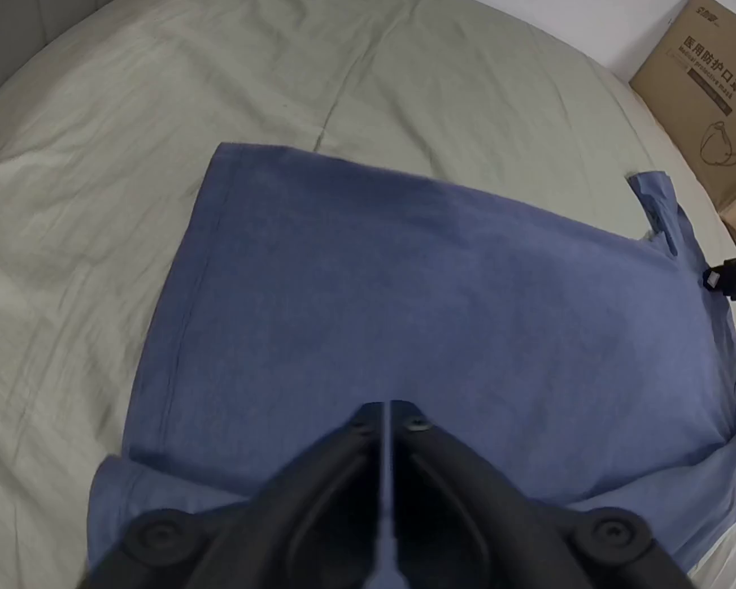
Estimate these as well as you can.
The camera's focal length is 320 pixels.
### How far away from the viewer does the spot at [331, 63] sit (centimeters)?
26.1

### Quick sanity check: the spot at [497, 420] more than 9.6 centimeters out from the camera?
Yes.

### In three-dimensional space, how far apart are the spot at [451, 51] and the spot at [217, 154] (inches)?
13.7

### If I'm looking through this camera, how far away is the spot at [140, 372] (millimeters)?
127

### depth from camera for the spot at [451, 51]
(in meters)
0.338

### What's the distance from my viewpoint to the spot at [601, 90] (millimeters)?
484

